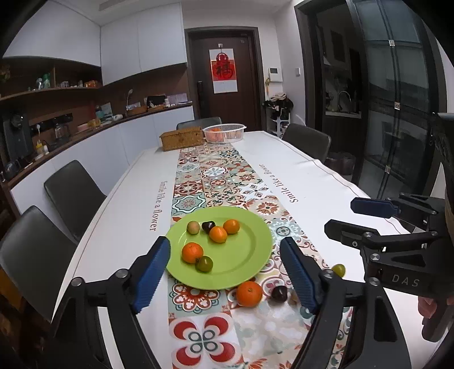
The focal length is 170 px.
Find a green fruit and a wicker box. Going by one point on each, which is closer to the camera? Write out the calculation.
Green fruit: pixel (204, 263), depth ≈ 27.8 cm
Wicker box: pixel (182, 138), depth ≈ 97.5 cm
Comparison: 27.8 < 97.5
Closer to the camera: green fruit
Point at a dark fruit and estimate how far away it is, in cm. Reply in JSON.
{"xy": [208, 226], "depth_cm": 36.3}
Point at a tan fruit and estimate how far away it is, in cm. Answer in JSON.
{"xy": [193, 227], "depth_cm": 36.2}
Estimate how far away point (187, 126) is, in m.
1.243
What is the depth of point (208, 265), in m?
0.279
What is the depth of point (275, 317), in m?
0.202
